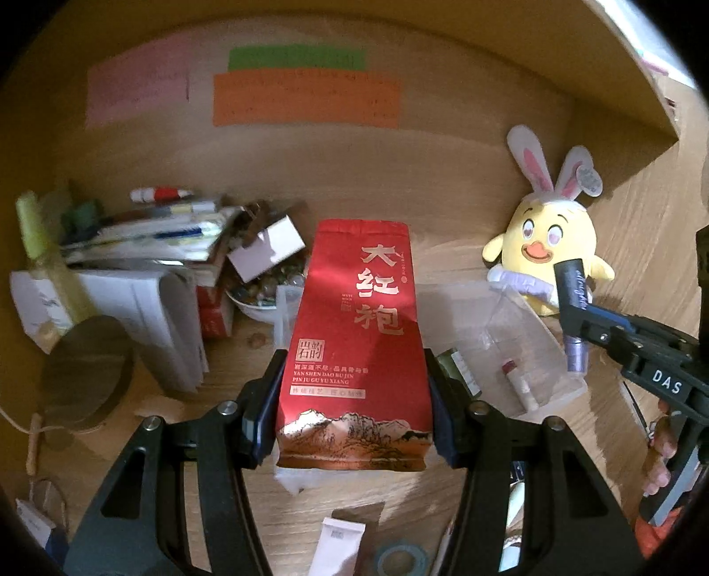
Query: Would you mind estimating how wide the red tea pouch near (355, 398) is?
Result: 5.1 centimetres.
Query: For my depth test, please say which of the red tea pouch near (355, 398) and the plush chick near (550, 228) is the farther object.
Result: The plush chick.
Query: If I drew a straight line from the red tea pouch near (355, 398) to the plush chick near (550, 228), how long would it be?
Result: 35.1 centimetres.
